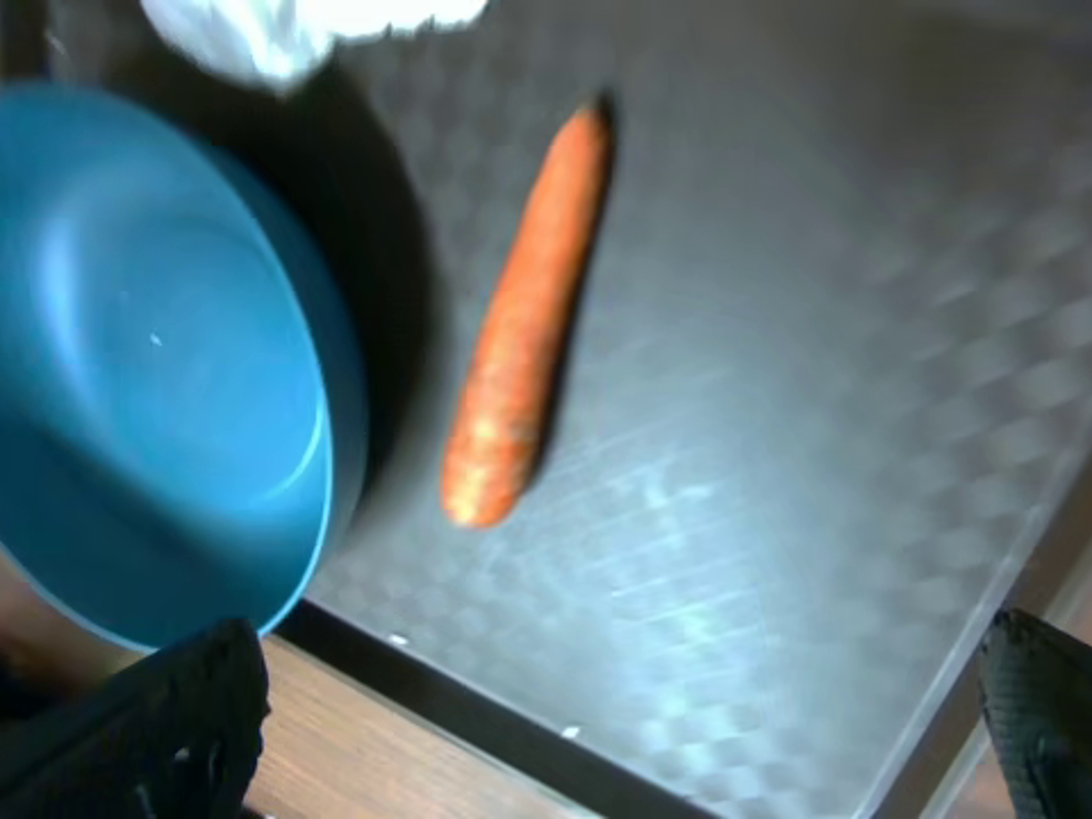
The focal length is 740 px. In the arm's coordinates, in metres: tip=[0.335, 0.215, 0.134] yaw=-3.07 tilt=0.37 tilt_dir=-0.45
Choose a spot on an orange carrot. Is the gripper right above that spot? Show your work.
Orange carrot: at (508, 383)
Where the gripper would land: (758, 413)
Error right in the picture ~ -0.072 m
Error up in the picture ~ 0.008 m
Picture right, in the arm's axes = (cos(yaw), sin(yaw)) = (cos(-3.07), sin(-3.07)) = (-0.997, -0.072)
Picture up, in the arm's axes = (-sin(yaw), cos(yaw)) = (0.072, -0.997)
Move = error right * picture right + error up * picture up = -0.072 * (-0.997, -0.072) + 0.008 * (0.072, -0.997) = (0.072, -0.003) m
Target = tip + move = (0.335, 0.215) + (0.072, -0.003) = (0.407, 0.212) m
Distance to move = sqrt(0.072**2 + (-0.003)**2) = 0.072 m
Lined up (within 0.02 m)? 0.072 >= 0.02, so no
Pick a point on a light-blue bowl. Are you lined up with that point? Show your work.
Light-blue bowl: at (135, 374)
Where the gripper would land: (758, 413)
Error right in the picture ~ -0.256 m
Error up in the picture ~ -0.007 m (as if seen from straight overhead; perspective puts the point's pixel above the landing spot)
Picture right, in the arm's axes = (cos(yaw), sin(yaw)) = (cos(-3.07), sin(-3.07)) = (-0.997, -0.072)
Picture up, in the arm's axes = (-sin(yaw), cos(yaw)) = (0.072, -0.997)
Move = error right * picture right + error up * picture up = -0.256 * (-0.997, -0.072) + (-0.007) * (0.072, -0.997) = (0.255, 0.025) m
Target = tip + move = (0.335, 0.215) + (0.255, 0.025) = (0.590, 0.240) m
Distance to move = sqrt(0.255**2 + 0.025**2) = 0.256 m
Lined up (within 0.02 m)? 0.256 >= 0.02, so no
